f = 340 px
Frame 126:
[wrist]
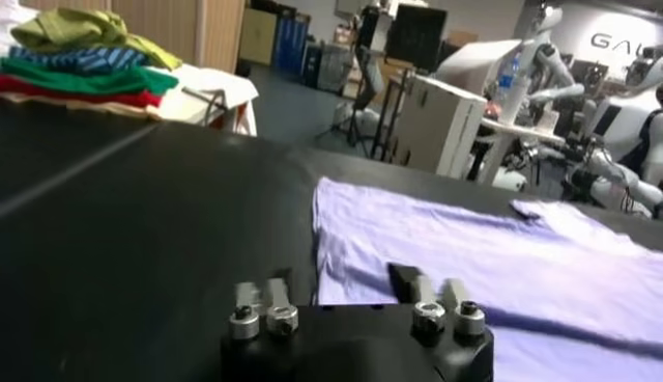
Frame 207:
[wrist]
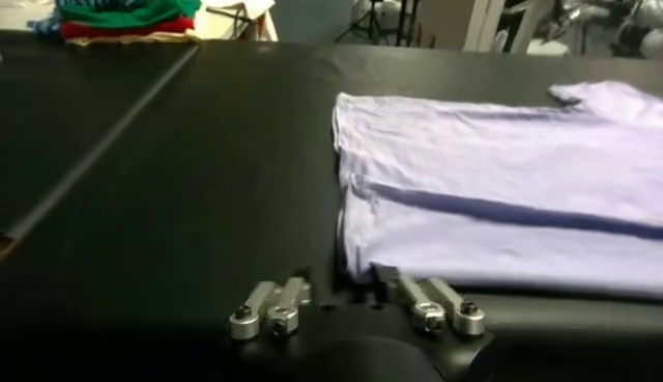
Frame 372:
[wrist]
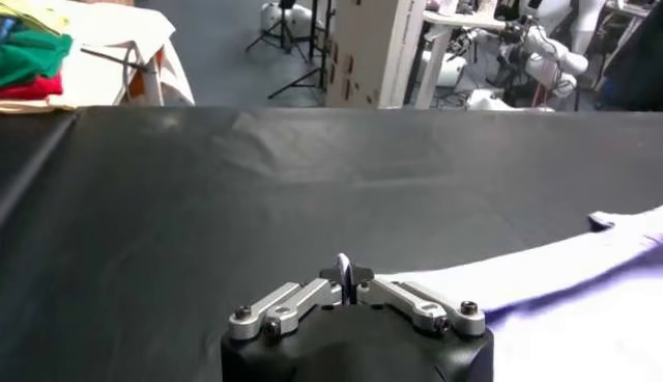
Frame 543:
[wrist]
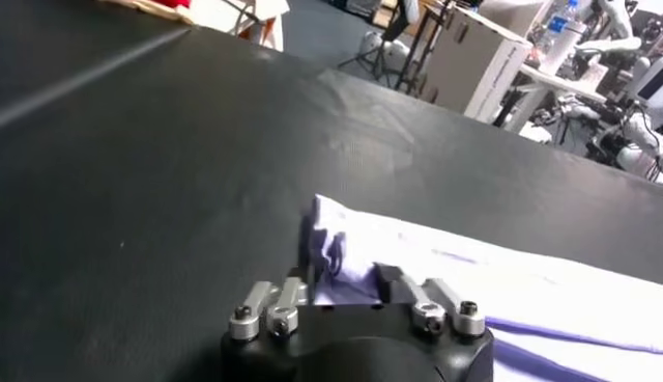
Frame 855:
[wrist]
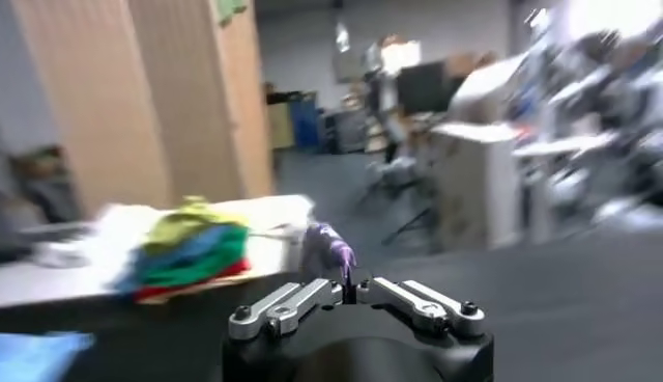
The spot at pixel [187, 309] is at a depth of 0.62 m.
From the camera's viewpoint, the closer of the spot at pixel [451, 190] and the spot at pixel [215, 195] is the spot at pixel [451, 190].
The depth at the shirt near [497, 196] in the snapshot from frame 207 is 0.30 m.
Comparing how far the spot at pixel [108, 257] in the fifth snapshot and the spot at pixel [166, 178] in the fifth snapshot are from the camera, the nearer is the spot at pixel [108, 257] in the fifth snapshot.
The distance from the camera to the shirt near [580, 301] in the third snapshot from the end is 0.31 m.
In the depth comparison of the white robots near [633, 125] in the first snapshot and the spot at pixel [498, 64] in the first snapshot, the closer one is the white robots near [633, 125] in the first snapshot.
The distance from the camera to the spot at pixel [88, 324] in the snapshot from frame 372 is 0.26 m.
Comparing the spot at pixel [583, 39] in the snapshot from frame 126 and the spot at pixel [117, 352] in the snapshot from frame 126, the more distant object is the spot at pixel [583, 39] in the snapshot from frame 126.
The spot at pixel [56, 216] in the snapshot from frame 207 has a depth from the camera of 0.29 m.
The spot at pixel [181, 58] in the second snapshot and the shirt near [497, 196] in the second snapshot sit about 0.54 m from each other.
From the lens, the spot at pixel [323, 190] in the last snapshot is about 4.13 m away.
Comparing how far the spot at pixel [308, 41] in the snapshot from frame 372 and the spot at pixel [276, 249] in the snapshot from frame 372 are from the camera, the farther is the spot at pixel [308, 41] in the snapshot from frame 372.
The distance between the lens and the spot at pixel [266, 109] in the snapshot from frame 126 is 3.95 m.
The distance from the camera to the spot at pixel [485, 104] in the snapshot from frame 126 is 1.27 m.
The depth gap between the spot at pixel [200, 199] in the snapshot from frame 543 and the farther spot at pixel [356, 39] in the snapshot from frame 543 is 3.95 m.
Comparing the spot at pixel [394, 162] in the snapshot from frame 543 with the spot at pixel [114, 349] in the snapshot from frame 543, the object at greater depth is the spot at pixel [394, 162] in the snapshot from frame 543.
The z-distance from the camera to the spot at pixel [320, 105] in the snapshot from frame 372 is 2.37 m.
